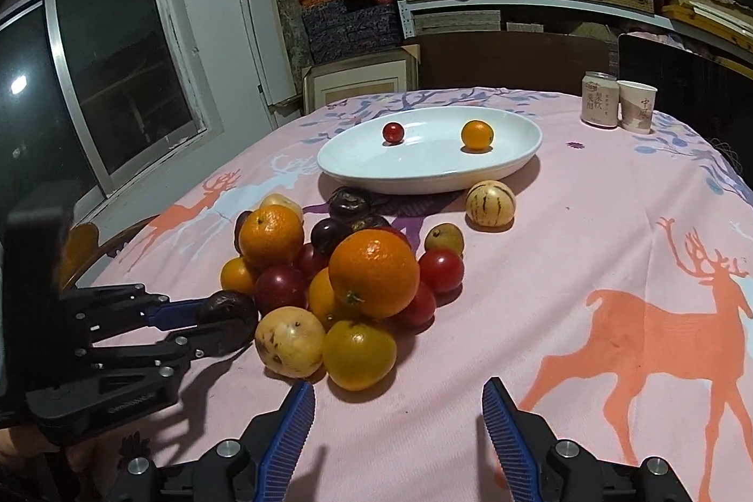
Operator: If the robot grabbed at the view's centre and missed the paper cup, which way should the next attempt move, left or right?
Robot: Right.
Operator: If a sideways scanning beam hits the big orange at (372, 267) after the paper cup, is it travelling toward the left or right?
Robot: Left.
Operator: In a re-render with exponential distance fog, which would show stronger contrast, the paper cup or the big orange at (372, 267)?
Robot: The big orange.
Operator: Suppose the picture is drawn on a screen starting at its bottom row. Which shows up first, the small orange fruit at (270, 238) or the paper cup?
Robot: The small orange fruit.
Operator: Which of the small orange fruit at (270, 238) or the paper cup survives longer if the picture is cropped upward from its bottom?
Robot: The paper cup.
Operator: Turned a quarter turn counterclockwise, would the red cherry tomato at (440, 267) sit above the small orange fruit at (270, 238) in the picture?
Robot: Yes.
